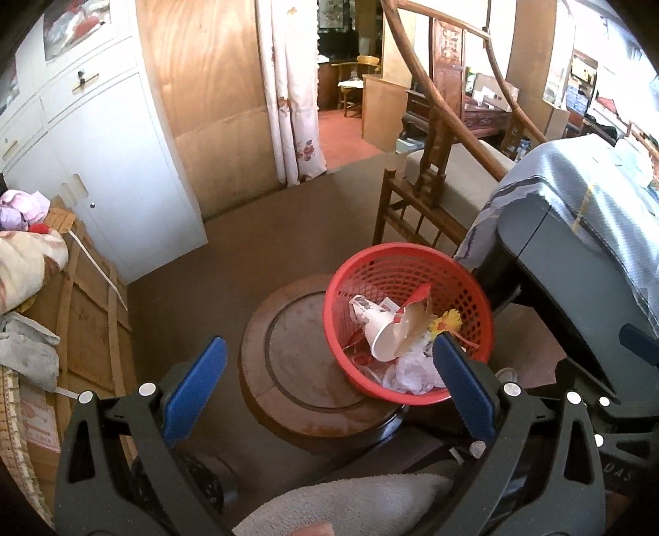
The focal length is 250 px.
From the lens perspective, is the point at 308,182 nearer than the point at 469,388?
No

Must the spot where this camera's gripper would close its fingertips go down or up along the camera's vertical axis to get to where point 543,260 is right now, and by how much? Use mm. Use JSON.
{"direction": "up", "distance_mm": 39}

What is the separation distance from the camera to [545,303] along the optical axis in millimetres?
199

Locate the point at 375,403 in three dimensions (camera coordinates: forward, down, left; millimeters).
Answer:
(356, 221, -71)

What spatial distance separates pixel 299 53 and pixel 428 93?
3.163ft

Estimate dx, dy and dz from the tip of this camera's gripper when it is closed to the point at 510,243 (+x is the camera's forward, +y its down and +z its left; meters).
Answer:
(0.081, -0.057, -0.184)

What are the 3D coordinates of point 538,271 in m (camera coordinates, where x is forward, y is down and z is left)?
(0.188, 0.007, -0.205)

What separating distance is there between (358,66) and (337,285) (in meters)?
3.47

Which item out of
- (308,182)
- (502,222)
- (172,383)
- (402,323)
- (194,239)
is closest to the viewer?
(172,383)

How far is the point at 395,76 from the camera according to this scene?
155.0cm

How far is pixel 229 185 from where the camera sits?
52.47 inches

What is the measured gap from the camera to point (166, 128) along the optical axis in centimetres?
78.0

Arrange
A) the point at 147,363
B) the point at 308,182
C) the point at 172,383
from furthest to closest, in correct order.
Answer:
the point at 308,182, the point at 147,363, the point at 172,383

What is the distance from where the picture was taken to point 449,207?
1.872 ft

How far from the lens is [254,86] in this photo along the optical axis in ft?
3.35

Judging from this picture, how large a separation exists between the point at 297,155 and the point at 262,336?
1.28 m

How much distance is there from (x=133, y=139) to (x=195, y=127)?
487 mm

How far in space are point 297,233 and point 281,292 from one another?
72.5 cm

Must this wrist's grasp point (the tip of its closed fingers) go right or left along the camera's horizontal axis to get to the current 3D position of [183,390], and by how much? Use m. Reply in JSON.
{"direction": "left", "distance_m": 0.047}

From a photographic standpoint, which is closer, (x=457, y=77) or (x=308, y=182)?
(x=457, y=77)

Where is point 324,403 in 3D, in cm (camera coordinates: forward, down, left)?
(35.4, 21.7, 0.9)

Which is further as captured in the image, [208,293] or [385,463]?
[208,293]

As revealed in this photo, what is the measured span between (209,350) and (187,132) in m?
1.32

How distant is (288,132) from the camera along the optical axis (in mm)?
1286

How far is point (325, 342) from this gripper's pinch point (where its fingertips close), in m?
0.31

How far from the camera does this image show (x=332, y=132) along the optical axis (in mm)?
2246

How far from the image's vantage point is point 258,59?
91.8 centimetres
